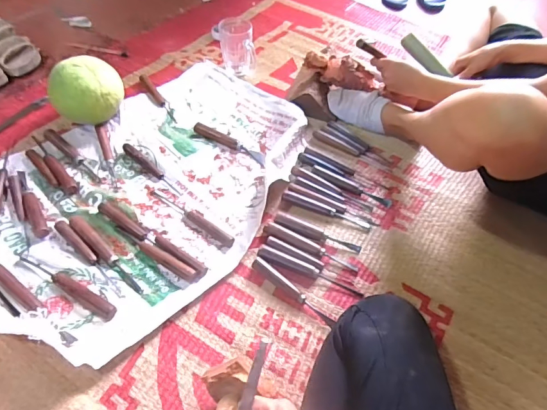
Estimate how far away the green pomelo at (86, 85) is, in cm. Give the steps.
Edge pixels: (46, 88), (124, 88)
Actual size ≈ 15.8 cm
Apparent size = 124 − 46 = 78 px
Focal length ≈ 400 px
Distance = focal length × actual size ÷ apparent size = 400 × 15.8 ÷ 78 = 81.0 cm
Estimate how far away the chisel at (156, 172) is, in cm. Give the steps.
Edge pixels: (124, 144), (182, 195)
Actual size ≈ 15.2 cm
Apparent size = √((182 − 124)² + (195 − 144)²) = 77 px
Distance = focal length × actual size ÷ apparent size = 400 × 15.2 ÷ 77 = 79.0 cm
